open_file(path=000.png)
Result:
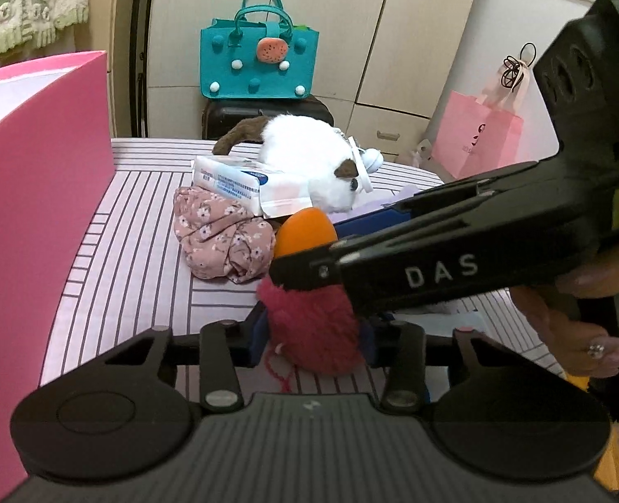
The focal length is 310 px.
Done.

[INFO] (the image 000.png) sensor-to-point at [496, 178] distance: 5 in
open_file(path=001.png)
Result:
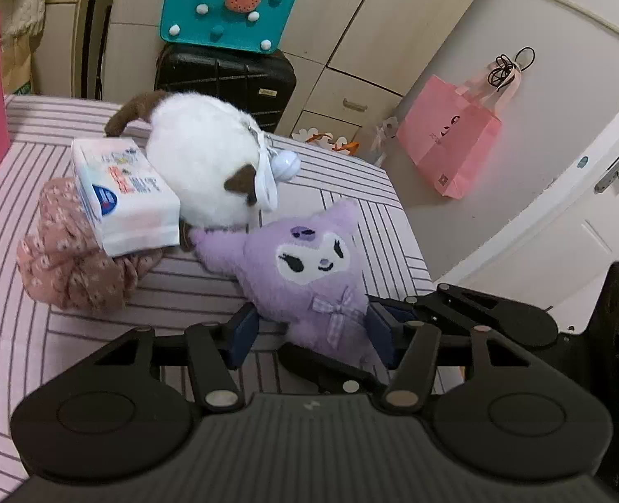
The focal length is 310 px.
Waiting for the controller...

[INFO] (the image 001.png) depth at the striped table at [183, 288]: 6 in
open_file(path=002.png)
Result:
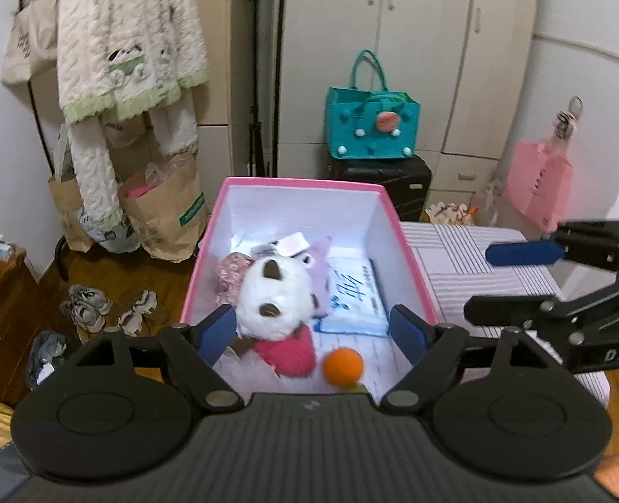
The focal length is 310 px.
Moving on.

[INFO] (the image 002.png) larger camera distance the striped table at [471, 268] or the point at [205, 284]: the striped table at [471, 268]
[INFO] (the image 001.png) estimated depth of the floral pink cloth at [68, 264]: 4 in
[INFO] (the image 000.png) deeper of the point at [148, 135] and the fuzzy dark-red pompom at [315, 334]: the point at [148, 135]
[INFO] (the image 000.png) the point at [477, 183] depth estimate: 5 in
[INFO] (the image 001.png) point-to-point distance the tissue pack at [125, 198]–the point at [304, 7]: 35 in
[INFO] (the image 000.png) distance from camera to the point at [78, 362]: 5 in
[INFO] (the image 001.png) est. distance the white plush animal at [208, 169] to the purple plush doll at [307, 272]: 3 in
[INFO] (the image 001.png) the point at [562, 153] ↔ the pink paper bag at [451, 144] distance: 12 in
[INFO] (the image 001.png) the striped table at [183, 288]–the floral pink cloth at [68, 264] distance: 3 in
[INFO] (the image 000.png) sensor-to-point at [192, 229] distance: 6 in
